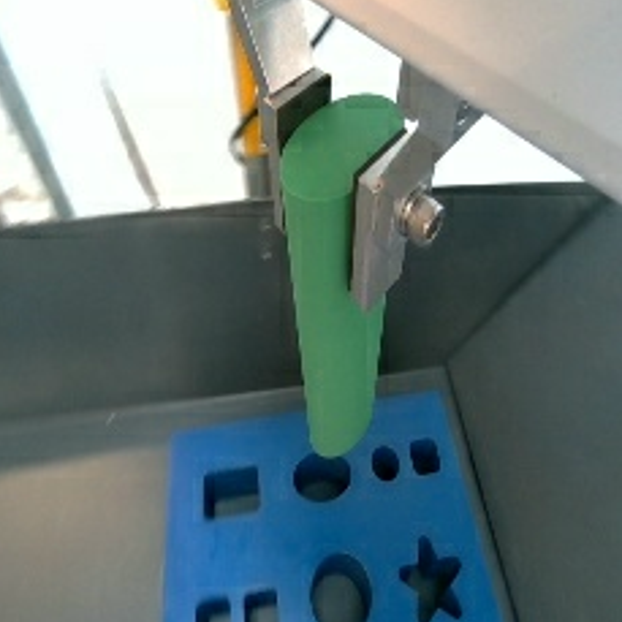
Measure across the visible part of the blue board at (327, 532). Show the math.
Real size ≈ 23.0 cm
Edges: (169, 532), (479, 532)
Apparent size = 479 - 169 = 310 px
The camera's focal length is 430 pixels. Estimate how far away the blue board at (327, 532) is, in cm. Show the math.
Depth = focal length * real size / apparent size = 430 * 23.0 / 310 = 31.9 cm
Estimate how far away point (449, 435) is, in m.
0.35
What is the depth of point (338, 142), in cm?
12.9
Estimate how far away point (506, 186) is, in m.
0.34
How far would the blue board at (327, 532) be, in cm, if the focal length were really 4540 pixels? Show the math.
Depth = focal length * real size / apparent size = 4540 * 23.0 / 310 = 336.8 cm
